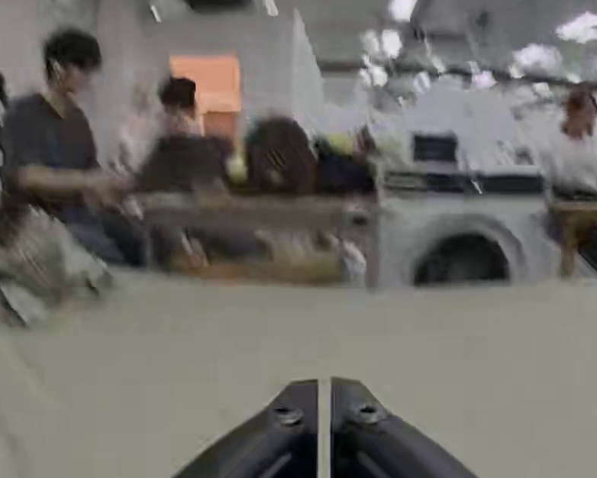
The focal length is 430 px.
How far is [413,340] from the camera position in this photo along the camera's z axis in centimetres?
68.7

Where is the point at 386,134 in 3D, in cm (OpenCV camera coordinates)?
(153.1, -179.9, 728.3)

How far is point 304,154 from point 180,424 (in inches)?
41.29

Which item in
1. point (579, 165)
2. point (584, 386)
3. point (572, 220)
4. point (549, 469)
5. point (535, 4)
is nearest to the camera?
point (549, 469)

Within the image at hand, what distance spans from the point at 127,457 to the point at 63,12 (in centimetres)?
645.9

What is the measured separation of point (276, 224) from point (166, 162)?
42.9 centimetres

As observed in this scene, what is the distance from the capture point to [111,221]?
1.67 metres

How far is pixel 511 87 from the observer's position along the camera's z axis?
709.0 centimetres

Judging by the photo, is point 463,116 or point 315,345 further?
point 463,116

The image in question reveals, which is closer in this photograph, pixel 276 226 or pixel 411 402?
pixel 411 402

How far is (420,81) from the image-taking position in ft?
23.34

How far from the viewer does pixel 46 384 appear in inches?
18.70

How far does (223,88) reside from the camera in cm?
610.6

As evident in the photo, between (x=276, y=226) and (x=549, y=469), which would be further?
(x=276, y=226)

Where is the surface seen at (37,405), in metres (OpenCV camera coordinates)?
(-0.301, 0.199, 0.428)

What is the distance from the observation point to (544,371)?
53.6 cm

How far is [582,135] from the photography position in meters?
2.09

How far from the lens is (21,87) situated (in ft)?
14.54

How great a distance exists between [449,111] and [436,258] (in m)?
6.67

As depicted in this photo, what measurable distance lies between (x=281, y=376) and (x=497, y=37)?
8174 millimetres

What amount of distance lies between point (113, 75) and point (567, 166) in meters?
5.67

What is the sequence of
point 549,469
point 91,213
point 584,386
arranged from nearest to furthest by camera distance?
point 549,469 < point 584,386 < point 91,213

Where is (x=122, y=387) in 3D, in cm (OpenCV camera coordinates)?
(-21.9, 18.8, 50.0)
